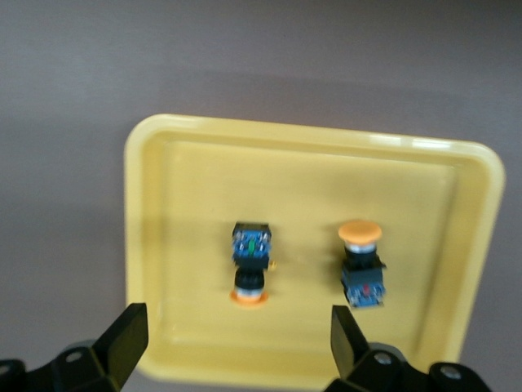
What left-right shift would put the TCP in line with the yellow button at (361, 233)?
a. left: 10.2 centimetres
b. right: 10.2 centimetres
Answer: b.
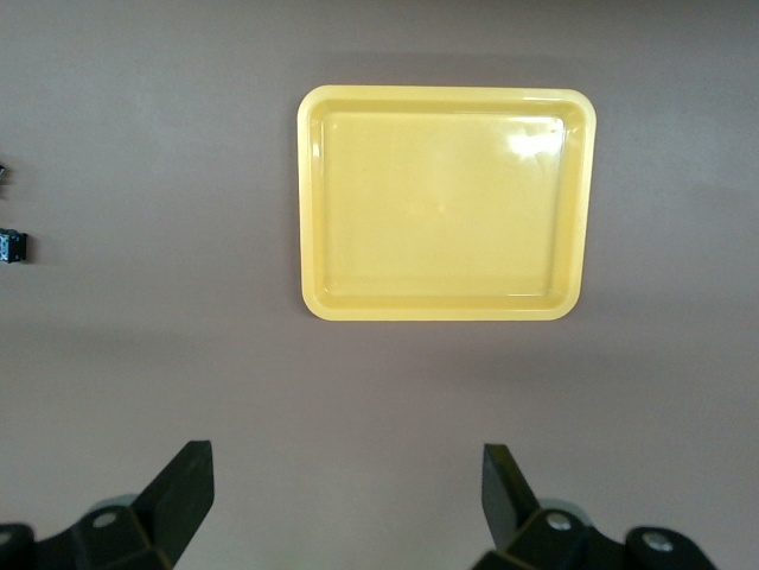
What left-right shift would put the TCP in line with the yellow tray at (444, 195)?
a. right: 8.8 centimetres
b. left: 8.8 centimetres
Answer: a.
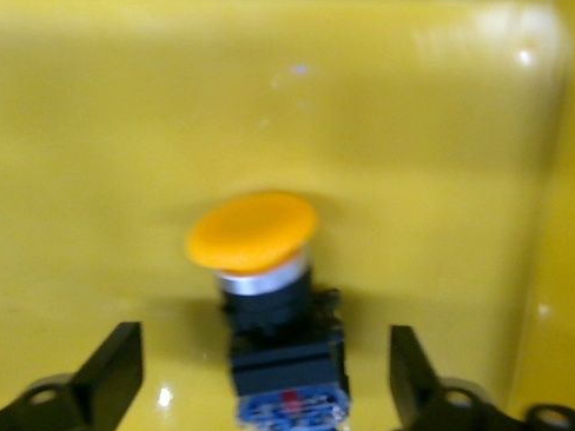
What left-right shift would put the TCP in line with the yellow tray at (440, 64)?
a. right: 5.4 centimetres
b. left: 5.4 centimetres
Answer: a.
